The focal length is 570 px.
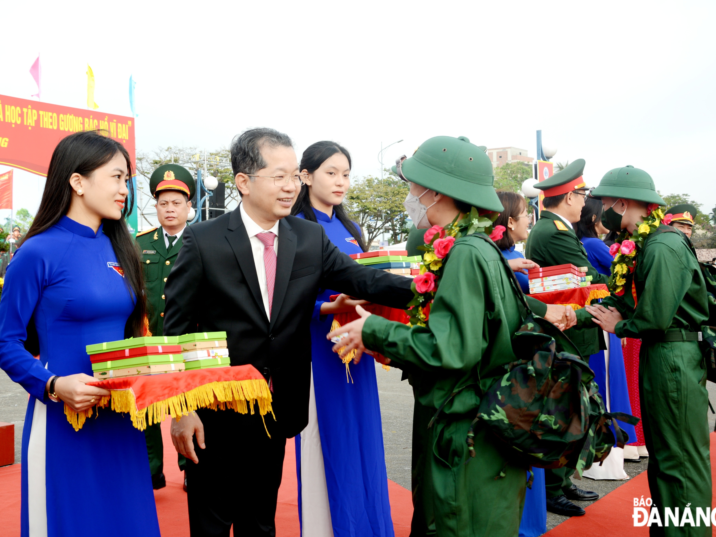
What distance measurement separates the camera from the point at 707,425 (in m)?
2.84

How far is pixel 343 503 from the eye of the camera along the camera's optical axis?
9.45 ft

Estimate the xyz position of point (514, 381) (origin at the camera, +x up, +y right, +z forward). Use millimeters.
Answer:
(-358, 494, 1801)

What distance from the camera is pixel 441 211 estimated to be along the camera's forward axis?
7.01 feet

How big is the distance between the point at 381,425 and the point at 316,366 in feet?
1.98

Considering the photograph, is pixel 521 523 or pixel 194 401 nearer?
pixel 194 401

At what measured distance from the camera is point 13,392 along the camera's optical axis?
7.74 meters

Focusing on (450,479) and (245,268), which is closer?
(450,479)

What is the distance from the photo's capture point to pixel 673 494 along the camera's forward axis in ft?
9.08

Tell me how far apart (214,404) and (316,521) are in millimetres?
1357

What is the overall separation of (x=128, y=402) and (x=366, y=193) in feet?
99.1

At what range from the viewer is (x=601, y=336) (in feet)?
14.3

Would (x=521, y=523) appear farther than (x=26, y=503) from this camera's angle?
Yes

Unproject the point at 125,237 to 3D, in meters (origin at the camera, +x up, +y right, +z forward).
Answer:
(0.13, -0.96, 2.35)

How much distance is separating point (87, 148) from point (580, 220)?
4419 mm

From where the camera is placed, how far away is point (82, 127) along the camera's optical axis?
19.7 metres

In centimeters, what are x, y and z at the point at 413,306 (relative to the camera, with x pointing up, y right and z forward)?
(-15, 22, 222)

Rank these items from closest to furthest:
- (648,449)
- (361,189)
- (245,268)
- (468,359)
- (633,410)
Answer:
(468,359)
(245,268)
(648,449)
(633,410)
(361,189)

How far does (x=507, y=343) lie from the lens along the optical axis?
6.13 ft

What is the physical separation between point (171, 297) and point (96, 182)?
1.72ft

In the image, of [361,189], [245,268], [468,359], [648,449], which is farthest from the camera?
[361,189]

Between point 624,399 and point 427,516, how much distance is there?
3.40 m

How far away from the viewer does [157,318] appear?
4.26 meters
